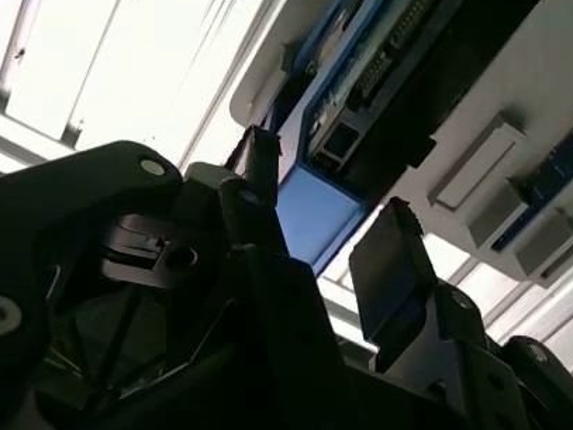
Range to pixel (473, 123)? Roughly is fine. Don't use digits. twenty-eight centimetres
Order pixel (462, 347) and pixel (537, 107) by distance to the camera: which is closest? pixel (462, 347)
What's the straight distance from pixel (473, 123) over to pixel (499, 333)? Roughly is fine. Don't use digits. sixteen centimetres
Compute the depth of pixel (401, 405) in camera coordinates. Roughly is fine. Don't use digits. nine centimetres
